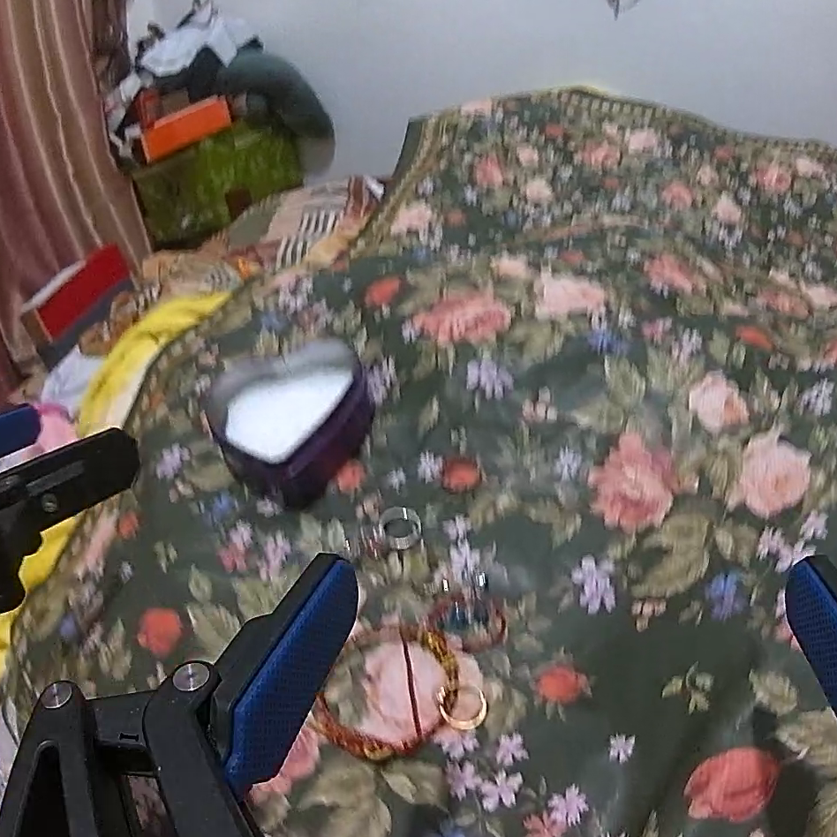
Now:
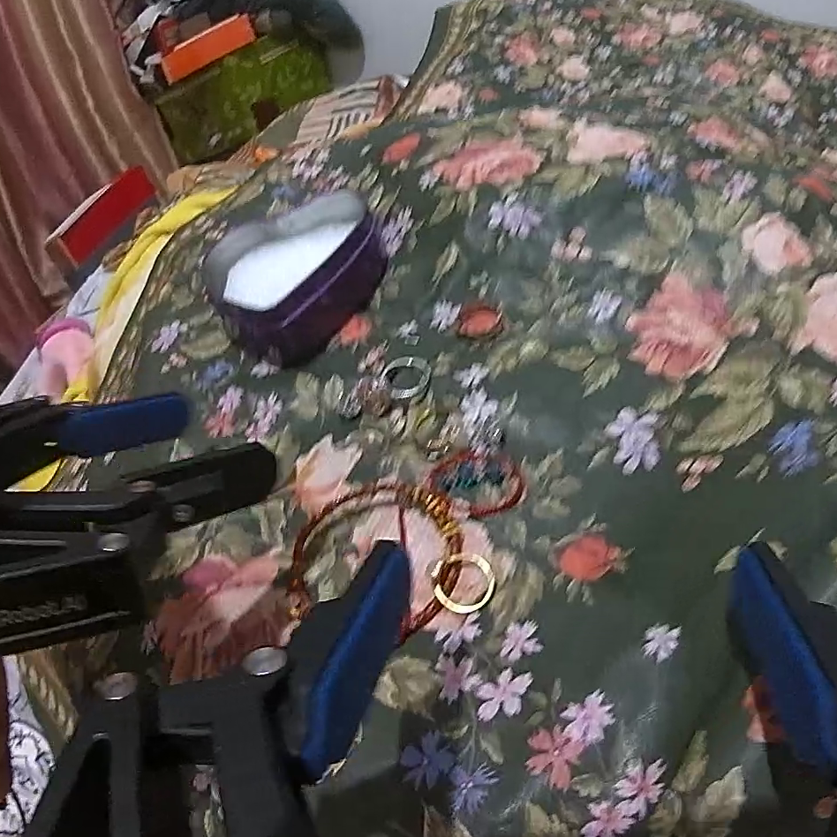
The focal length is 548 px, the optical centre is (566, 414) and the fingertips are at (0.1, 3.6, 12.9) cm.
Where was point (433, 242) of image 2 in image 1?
[416, 395]
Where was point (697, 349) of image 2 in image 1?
[648, 503]
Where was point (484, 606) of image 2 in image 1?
[480, 723]
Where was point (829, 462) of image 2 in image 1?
[750, 609]
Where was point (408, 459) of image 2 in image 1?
[408, 600]
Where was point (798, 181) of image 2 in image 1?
[740, 335]
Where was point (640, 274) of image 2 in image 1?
[599, 433]
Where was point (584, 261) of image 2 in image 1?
[550, 422]
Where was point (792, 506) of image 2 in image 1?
[721, 644]
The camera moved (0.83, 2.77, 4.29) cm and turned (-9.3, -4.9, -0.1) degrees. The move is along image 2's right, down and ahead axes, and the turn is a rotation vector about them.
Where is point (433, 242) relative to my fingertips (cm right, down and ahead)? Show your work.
Match in image 1: (416, 395)
Lens distortion: too large to triangulate
Depth: about 26.8 cm
Right of the camera: about -6.9 cm
Down from the camera: about -8.9 cm
From the fingertips = (right, down, depth) - fingertips = (-6.9, -8.9, 26.8) - (0.1, 3.6, 12.9) = (-7.0, -12.5, 13.9) cm
Between the fingers? no
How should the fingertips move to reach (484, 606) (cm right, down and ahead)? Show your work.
Match in image 1: (480, 723)
Lens distortion: too large to triangulate
Depth: about 15.8 cm
Right of the camera: about -2.5 cm
Down from the camera: about 5.8 cm
From the fingertips = (right, down, depth) - fingertips = (-2.5, 5.8, 15.8) - (0.1, 3.6, 12.9) = (-2.6, 2.2, 2.9) cm
Between the fingers? no
